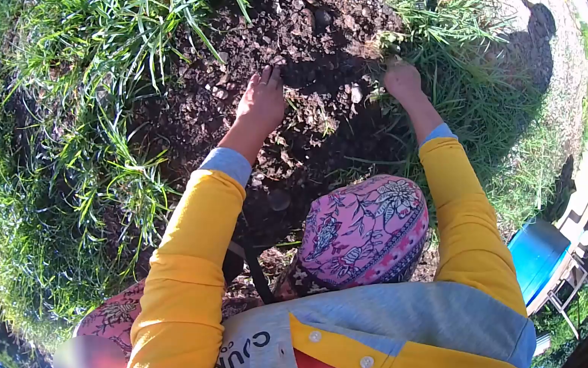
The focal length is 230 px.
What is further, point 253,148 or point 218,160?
point 253,148

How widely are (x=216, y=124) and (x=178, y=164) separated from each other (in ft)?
0.414

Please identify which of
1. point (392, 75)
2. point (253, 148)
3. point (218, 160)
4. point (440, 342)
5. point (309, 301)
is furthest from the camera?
point (392, 75)

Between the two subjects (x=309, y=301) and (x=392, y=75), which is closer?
(x=309, y=301)

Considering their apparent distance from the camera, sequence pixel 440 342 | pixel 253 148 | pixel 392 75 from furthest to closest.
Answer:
pixel 392 75
pixel 253 148
pixel 440 342

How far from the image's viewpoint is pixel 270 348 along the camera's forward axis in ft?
0.526

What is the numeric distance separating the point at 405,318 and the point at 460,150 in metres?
0.273

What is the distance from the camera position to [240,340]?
0.178 m

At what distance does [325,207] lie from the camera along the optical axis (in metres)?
0.289

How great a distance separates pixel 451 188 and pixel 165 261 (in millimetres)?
391

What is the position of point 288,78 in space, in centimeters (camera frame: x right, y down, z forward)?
(-1.2, -21.1, 43.3)

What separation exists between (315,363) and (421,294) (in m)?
0.131

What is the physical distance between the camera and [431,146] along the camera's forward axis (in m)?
0.333

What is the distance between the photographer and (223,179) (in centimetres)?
26.9

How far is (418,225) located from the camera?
0.734 feet

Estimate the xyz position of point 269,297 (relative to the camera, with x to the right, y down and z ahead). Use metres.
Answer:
(-0.043, 0.189, 0.354)

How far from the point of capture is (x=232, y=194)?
0.906 ft

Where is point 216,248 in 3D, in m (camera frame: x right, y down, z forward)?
(-0.092, 0.076, 0.256)

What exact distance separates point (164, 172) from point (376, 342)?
492 millimetres

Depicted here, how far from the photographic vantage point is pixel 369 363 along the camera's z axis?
14.2 centimetres

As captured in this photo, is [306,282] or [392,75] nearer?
[306,282]

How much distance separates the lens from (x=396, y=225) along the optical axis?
0.733 feet

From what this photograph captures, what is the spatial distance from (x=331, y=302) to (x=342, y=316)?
2.1 centimetres
